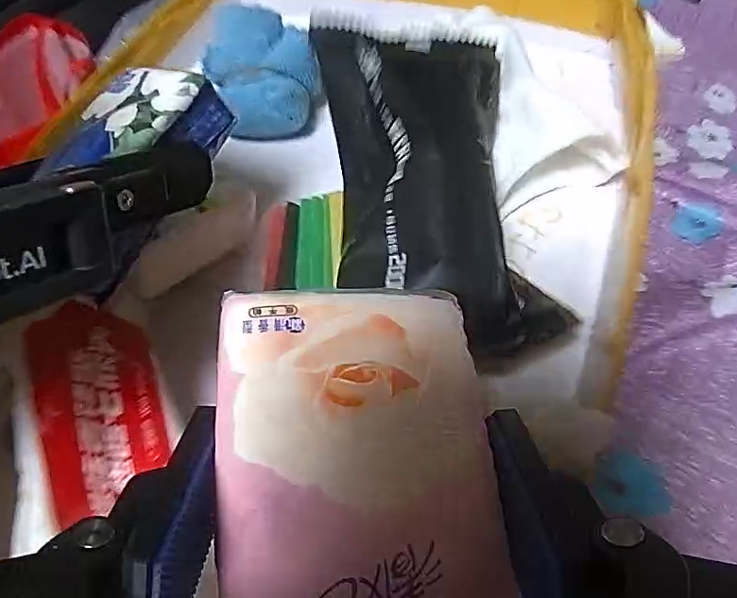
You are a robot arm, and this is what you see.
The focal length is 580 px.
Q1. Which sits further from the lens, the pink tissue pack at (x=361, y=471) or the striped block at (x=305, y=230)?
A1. striped block

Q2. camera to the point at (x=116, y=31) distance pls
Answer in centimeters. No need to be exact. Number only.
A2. 75

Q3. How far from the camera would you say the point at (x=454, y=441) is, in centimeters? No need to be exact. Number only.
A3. 11

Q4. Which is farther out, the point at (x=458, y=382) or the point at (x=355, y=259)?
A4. point at (x=355, y=259)

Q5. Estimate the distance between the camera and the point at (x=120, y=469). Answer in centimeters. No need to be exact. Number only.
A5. 14

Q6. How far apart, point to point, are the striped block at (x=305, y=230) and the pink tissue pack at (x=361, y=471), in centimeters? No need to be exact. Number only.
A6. 10

